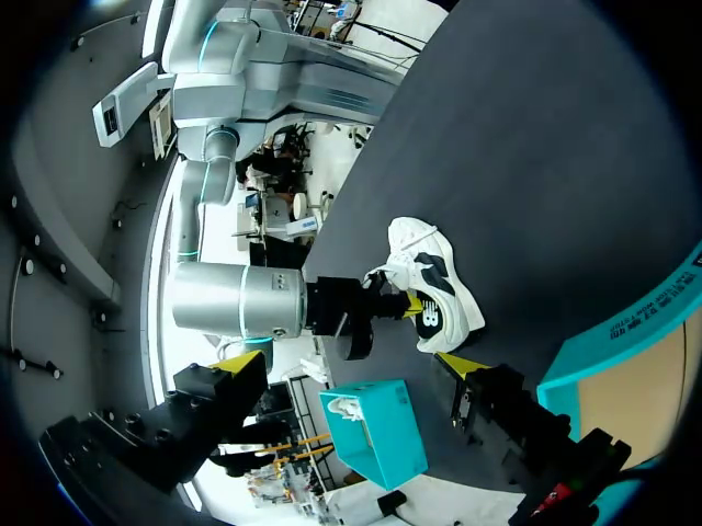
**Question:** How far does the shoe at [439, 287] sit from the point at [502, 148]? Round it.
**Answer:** 26cm.

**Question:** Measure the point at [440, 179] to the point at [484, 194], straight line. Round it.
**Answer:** 11cm.

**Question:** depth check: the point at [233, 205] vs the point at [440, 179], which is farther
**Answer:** The point at [233, 205].

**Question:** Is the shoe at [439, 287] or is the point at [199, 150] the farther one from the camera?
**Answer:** The point at [199, 150].

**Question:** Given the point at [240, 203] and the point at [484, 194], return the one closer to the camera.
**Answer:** The point at [484, 194].

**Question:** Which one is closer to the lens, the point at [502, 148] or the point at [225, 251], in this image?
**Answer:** The point at [502, 148].

